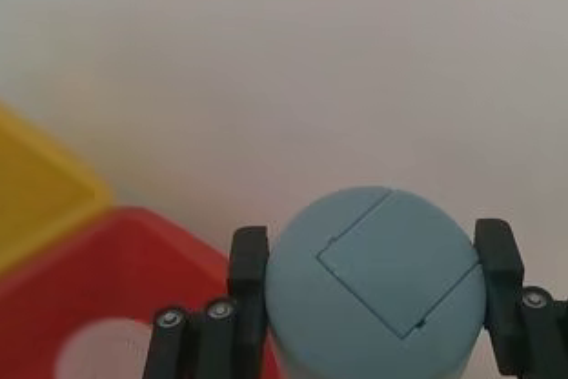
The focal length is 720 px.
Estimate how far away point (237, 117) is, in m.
0.433
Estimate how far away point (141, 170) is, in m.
0.496
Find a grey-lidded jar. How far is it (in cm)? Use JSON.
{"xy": [370, 281], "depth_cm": 15.1}
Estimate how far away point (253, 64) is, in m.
0.412
